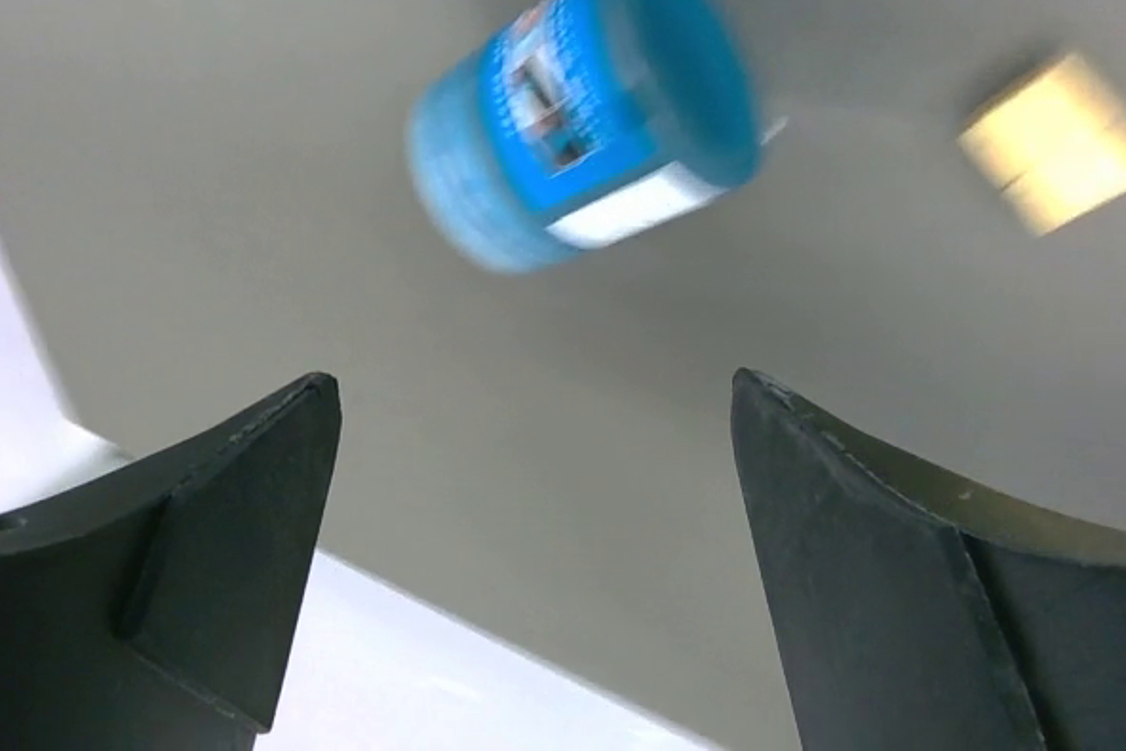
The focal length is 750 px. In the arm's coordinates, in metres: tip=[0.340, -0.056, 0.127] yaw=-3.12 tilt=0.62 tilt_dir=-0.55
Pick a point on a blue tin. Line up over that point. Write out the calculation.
Blue tin: at (575, 105)
Going straight down, the gripper lands at: (718, 198)
Gap right in the picture ≈ -0.014 m
Gap up in the picture ≈ 0.044 m
Picture right, in the arm's axes = (cos(yaw), sin(yaw)) = (cos(-3.12), sin(-3.12)) = (-1.000, -0.022)
Picture up, in the arm's axes = (-sin(yaw), cos(yaw)) = (0.022, -1.000)
Move = gap right × picture right + gap up × picture up = -0.014 × (-1.000, -0.022) + 0.044 × (0.022, -1.000) = (0.015, -0.044) m
Target = tip + move = (0.340, -0.056) + (0.015, -0.044) = (0.355, -0.100) m
Length of the move = √(0.015² + (-0.044)²) = 0.046 m
Already lined up (within 0.02 m)? 0.046 ≥ 0.02, so no
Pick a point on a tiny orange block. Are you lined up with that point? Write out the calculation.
Tiny orange block: at (1050, 145)
Going straight down, the gripper lands at: (718, 198)
Gap right in the picture ≈ 0.079 m
Gap up in the picture ≈ 0.034 m
Picture right, in the arm's axes = (cos(yaw), sin(yaw)) = (cos(-3.12), sin(-3.12)) = (-1.000, -0.022)
Picture up, in the arm's axes = (-sin(yaw), cos(yaw)) = (0.022, -1.000)
Move = gap right × picture right + gap up × picture up = 0.079 × (-1.000, -0.022) + 0.034 × (0.022, -1.000) = (-0.078, -0.036) m
Target = tip + move = (0.340, -0.056) + (-0.078, -0.036) = (0.262, -0.092) m
Length of the move = √((-0.078)² + (-0.036)²) = 0.086 m
Lined up (within 0.02 m)? 0.086 ≥ 0.02, so no
